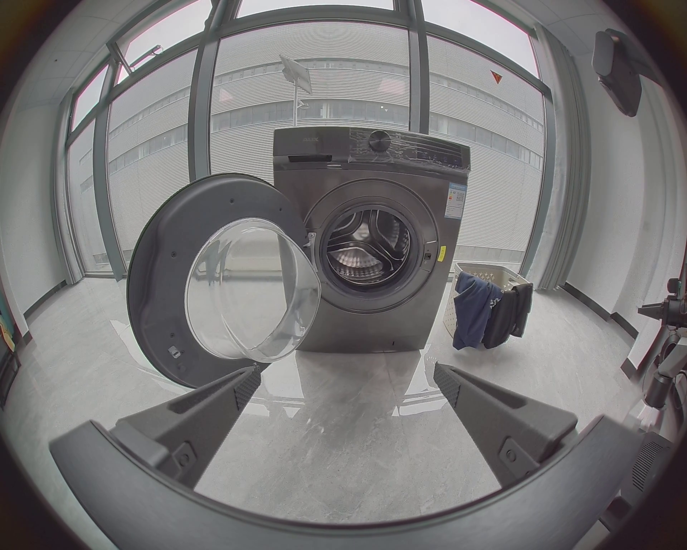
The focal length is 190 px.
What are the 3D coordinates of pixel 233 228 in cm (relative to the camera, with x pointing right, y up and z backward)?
(-19.1, 8.1, -29.2)

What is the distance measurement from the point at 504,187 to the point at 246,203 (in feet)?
6.211

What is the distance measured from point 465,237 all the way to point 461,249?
0.329 feet

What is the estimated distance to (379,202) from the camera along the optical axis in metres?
0.517

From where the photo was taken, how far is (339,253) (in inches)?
34.56

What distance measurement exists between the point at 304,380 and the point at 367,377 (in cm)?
24.9

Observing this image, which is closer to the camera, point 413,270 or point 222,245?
point 222,245

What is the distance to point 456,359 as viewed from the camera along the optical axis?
737mm

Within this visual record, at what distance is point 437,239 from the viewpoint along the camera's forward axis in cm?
56.2

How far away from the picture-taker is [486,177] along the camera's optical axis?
1.154 m

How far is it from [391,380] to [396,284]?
38.9 cm

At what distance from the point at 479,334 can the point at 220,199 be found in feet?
3.207

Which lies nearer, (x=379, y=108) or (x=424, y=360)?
(x=424, y=360)

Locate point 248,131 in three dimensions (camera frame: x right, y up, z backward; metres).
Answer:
(-0.645, 0.979, -0.993)

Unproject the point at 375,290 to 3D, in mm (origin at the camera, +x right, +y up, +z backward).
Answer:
(116, -59, -665)

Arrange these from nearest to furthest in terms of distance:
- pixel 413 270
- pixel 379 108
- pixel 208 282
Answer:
pixel 208 282, pixel 413 270, pixel 379 108

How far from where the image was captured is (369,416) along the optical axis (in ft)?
1.747

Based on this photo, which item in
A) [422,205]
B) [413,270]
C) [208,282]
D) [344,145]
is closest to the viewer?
[208,282]

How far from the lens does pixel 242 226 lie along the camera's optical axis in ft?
1.015

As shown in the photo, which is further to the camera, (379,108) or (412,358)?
(379,108)

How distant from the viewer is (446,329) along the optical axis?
0.925 meters

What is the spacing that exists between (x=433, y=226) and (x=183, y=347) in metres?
0.685

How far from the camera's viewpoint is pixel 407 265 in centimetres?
62.8
